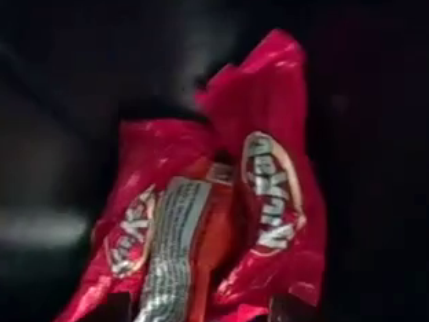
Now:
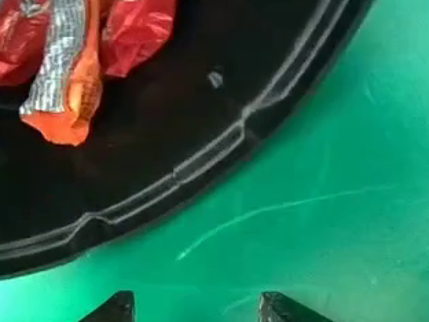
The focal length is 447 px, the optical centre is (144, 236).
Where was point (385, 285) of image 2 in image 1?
out of view
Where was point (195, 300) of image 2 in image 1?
out of view
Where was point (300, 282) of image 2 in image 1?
out of view
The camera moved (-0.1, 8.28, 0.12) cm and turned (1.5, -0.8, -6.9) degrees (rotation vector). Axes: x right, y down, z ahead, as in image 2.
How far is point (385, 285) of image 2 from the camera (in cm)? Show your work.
Same point in image 1: out of view, so can't triangulate
Depth ~ 10.3 cm
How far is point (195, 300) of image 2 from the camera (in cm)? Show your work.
Same point in image 1: out of view, so can't triangulate
Depth ~ 12.6 cm
